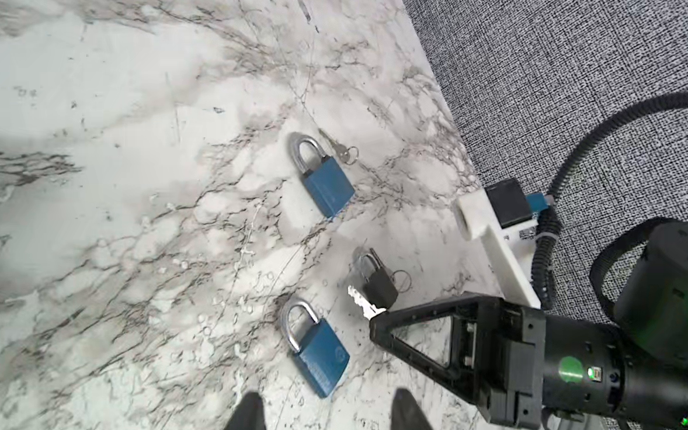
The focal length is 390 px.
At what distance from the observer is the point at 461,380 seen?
272 millimetres

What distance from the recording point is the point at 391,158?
462 millimetres

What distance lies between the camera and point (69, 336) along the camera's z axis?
0.190 m

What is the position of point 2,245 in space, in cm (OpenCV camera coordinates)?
(-16.3, 1.4, 18.1)

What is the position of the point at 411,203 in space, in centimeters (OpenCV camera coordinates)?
(7.8, -1.3, 46.1)

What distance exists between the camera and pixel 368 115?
45.7cm

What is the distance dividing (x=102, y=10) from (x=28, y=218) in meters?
0.147

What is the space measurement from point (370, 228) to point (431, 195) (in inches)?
5.71

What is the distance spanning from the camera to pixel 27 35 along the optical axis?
215 mm

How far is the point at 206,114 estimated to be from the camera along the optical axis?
0.952 ft

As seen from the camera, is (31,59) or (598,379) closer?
(31,59)

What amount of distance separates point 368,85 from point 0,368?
1.374ft

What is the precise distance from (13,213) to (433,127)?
499 millimetres

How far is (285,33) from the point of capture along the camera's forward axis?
0.393 m

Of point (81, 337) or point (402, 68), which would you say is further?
point (402, 68)

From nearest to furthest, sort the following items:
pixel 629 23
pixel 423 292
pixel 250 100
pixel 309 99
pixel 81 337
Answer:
1. pixel 81 337
2. pixel 250 100
3. pixel 309 99
4. pixel 423 292
5. pixel 629 23

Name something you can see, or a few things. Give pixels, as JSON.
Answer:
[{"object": "key", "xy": [340, 151]}]

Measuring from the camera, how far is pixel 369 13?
554 millimetres
